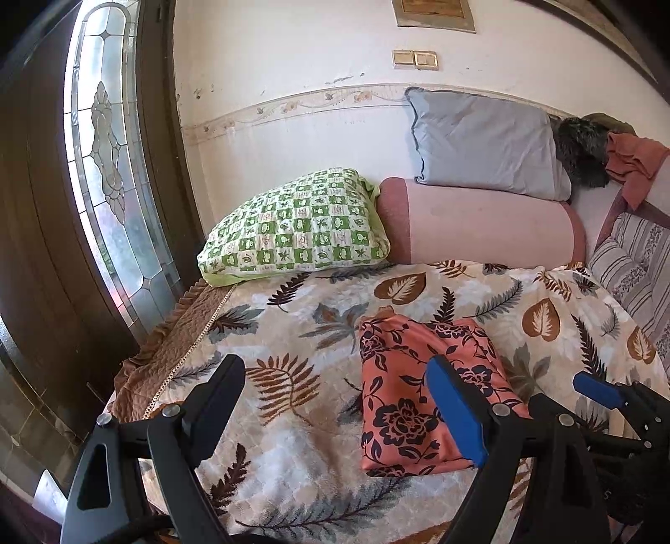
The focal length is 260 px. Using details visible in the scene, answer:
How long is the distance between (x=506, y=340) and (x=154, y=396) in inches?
27.06

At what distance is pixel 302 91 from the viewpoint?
2.632 feet

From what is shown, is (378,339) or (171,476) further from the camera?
(378,339)

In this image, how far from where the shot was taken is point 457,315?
1.676 ft

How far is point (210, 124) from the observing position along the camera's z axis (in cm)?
92.0

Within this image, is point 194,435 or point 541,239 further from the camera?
point 541,239

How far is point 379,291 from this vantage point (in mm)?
613

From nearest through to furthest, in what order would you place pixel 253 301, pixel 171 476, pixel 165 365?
pixel 171 476
pixel 165 365
pixel 253 301

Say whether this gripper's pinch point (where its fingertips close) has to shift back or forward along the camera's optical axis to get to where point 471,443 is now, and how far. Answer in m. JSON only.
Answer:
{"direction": "back", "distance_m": 0.065}

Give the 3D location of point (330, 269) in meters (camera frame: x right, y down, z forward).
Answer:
(-0.008, -0.050, 0.690)

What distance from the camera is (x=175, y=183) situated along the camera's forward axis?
0.93 meters

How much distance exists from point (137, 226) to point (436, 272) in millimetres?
1070

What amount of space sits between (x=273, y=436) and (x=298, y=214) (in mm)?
526

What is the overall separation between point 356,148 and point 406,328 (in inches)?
30.40

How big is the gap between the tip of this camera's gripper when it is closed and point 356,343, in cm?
35.1

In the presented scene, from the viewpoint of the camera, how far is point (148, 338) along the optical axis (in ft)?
1.57

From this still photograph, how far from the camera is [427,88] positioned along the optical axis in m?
0.70

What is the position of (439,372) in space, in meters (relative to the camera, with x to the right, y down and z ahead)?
(0.047, 0.037, 0.103)

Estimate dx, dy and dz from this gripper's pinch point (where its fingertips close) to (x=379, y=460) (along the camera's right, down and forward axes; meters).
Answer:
(0.049, 0.149, 0.095)

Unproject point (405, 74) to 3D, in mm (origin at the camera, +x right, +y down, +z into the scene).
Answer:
(271, -807, 694)

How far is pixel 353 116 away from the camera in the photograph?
827mm

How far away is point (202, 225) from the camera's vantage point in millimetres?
1126

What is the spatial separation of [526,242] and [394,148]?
0.59m

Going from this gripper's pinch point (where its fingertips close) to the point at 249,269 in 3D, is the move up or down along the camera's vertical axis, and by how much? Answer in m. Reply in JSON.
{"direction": "up", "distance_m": 0.082}

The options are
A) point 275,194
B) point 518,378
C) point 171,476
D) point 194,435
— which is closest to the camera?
point 171,476

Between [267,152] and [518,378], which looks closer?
[518,378]

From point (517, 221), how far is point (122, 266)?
1.38m
